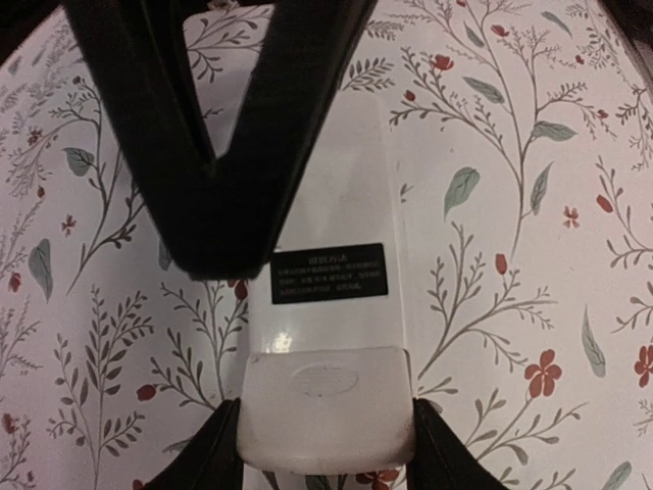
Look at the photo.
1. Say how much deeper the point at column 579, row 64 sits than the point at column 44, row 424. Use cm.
It's 4.3 cm deeper.
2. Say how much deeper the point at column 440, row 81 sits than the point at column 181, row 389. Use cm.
It's 3.6 cm deeper.
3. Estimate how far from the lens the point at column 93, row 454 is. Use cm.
Maybe 10.9 cm.
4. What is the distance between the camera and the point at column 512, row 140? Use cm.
Maybe 14.1 cm.
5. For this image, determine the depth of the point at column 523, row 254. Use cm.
Roughly 12.5 cm from the viewpoint.
